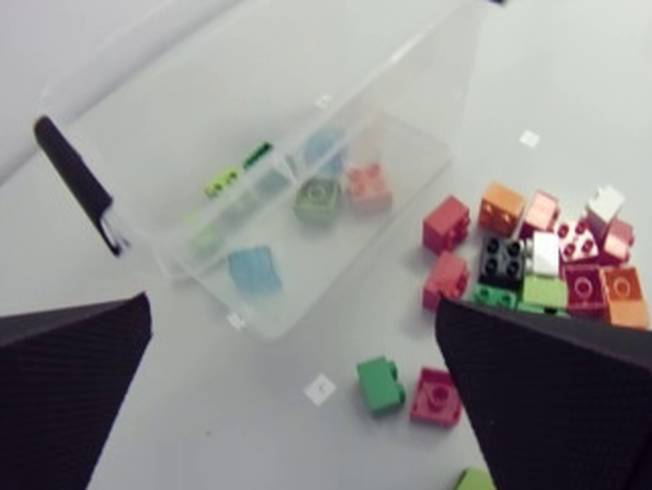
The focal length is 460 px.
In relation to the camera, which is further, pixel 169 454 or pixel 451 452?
pixel 169 454

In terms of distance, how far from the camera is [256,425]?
0.30 metres

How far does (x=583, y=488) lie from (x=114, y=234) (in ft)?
0.60

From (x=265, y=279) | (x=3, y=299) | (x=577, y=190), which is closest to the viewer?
(x=265, y=279)

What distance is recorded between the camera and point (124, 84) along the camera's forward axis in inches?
11.17

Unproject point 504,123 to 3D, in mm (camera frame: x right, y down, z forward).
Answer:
(171, -111, 401)

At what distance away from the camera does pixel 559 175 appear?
36.2 centimetres

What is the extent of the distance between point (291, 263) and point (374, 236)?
0.11 meters

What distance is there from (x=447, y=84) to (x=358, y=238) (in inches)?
4.89

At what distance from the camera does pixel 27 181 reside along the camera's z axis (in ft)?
1.56

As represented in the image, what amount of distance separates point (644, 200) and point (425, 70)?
0.25 meters

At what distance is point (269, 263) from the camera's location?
244mm

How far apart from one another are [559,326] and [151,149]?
12.46 inches

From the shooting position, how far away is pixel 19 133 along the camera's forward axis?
18.82 inches

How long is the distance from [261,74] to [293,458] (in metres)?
0.30

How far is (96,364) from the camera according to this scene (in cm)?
7.6

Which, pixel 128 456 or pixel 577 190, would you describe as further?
pixel 577 190

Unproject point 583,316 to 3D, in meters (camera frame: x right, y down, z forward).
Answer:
(0.180, 0.054, 0.284)

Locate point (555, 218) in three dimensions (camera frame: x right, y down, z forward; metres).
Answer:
(0.174, -0.016, 0.317)

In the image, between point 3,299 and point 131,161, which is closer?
point 131,161

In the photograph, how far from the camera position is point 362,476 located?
0.27 m

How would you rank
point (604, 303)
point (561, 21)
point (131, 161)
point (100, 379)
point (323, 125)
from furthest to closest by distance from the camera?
point (561, 21)
point (131, 161)
point (604, 303)
point (323, 125)
point (100, 379)

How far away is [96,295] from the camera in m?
0.38
